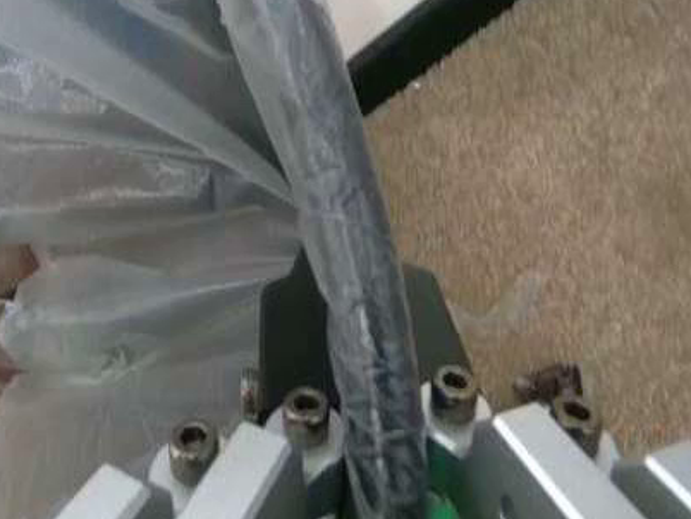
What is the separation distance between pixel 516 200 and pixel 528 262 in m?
0.039

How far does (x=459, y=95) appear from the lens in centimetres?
47.2

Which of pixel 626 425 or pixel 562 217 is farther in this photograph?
pixel 562 217

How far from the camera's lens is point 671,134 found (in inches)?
15.66

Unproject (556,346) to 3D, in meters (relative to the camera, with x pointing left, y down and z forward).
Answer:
(-0.136, 0.043, 0.384)

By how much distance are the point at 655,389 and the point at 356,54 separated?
27.3cm

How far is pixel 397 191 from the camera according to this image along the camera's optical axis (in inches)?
18.44

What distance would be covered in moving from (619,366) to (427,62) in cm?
23.3

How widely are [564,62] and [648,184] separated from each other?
0.315 feet

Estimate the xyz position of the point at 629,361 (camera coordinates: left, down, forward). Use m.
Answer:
(-0.172, 0.047, 0.365)

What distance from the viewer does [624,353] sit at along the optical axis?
36.8 cm

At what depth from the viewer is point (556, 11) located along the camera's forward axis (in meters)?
0.458

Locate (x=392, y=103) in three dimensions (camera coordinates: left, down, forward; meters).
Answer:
(-0.040, -0.101, 0.495)

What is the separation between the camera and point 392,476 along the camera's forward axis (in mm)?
89

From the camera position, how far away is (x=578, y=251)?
397 mm

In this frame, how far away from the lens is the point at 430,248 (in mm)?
441

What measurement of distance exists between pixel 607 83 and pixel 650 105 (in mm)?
31

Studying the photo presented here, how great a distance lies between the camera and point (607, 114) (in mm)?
419

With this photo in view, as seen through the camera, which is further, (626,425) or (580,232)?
(580,232)

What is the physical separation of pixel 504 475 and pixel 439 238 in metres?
0.362
